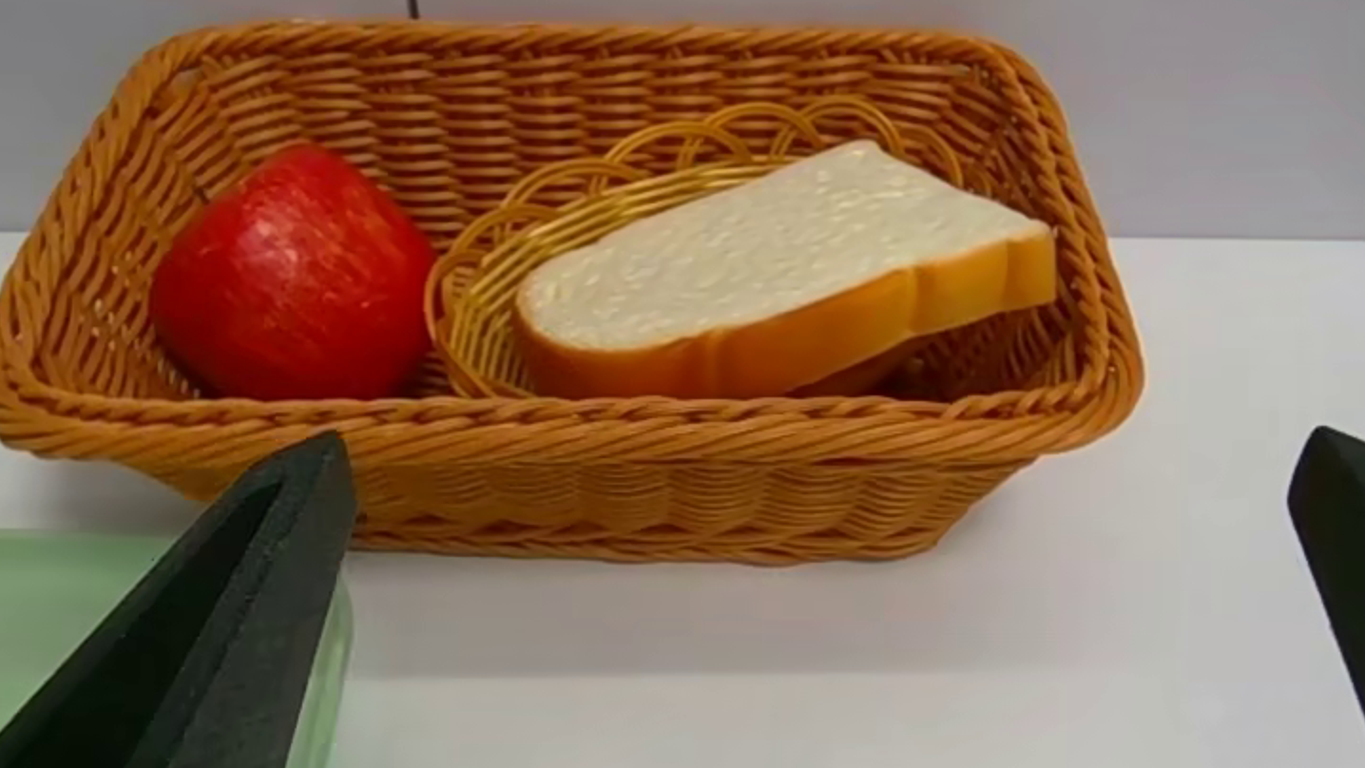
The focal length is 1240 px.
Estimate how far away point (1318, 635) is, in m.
0.373
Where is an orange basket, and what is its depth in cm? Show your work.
Location: (628, 478)
Opposite edges: (2, 280), (1128, 303)
Apparent span = sqrt((1128 - 2)**2 + (303 - 280)**2) = 1126 px
True span ~ 29.6 cm
Depth = focal length * true span / apparent span = 1240 * 29.6 / 1126 = 32.6 cm
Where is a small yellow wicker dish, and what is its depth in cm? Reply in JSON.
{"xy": [550, 230], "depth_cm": 39.0}
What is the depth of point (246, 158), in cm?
42.4
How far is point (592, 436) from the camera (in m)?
0.294
